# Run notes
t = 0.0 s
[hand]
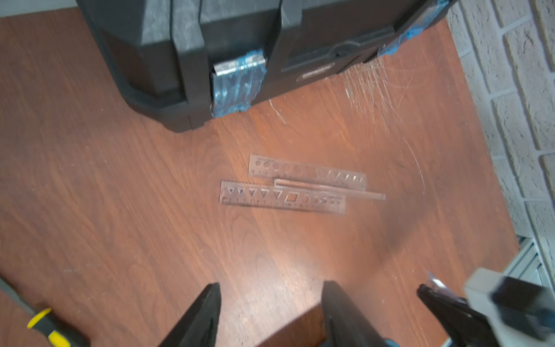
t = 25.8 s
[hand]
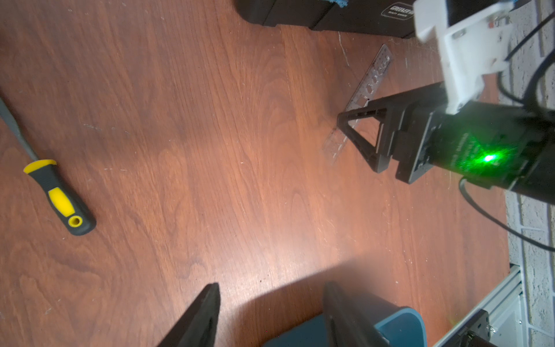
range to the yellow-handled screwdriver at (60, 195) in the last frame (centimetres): 15
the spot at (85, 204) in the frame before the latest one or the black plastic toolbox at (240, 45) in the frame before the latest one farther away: spot at (85, 204) in the frame before the latest one
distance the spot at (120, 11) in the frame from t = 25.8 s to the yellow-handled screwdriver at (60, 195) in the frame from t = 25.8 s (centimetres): 16
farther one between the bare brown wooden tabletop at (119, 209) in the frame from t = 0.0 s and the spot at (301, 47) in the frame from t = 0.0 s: bare brown wooden tabletop at (119, 209) in the frame from t = 0.0 s
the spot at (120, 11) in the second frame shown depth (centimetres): 18
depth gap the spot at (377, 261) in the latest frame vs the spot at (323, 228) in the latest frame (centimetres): 4
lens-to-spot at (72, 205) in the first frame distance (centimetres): 22
